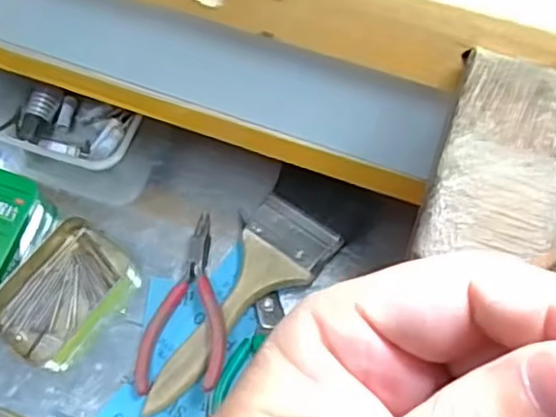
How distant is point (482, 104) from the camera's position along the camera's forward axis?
0.709 ft

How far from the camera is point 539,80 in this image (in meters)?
0.223

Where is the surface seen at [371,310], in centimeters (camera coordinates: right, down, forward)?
(2.1, 2.3, 14.8)

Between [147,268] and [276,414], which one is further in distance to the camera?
[147,268]

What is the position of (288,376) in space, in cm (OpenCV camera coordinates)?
(0.2, 4.0, 15.1)

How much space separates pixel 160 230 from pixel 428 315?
0.331 meters

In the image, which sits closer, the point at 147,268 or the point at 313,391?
the point at 313,391

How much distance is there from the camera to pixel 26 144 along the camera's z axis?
45.4 cm

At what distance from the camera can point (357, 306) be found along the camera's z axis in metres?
0.150

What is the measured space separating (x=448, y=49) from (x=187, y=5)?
0.104m

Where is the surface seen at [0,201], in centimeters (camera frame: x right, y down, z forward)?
(-18.8, -0.5, 42.4)

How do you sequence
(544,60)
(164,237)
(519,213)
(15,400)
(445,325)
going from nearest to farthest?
1. (445,325)
2. (519,213)
3. (544,60)
4. (15,400)
5. (164,237)

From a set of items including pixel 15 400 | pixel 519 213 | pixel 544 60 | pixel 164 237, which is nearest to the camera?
pixel 519 213

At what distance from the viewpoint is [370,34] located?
244mm

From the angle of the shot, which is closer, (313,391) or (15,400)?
(313,391)

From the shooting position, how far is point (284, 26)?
0.252m

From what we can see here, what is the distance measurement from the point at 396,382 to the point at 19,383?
1.091 feet

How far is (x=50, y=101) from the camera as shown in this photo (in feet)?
1.524

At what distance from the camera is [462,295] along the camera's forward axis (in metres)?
0.140

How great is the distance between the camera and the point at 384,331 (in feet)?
0.477

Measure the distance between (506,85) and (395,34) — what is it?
0.045 m

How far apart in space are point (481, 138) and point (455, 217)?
0.028 meters

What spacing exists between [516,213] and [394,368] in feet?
0.265
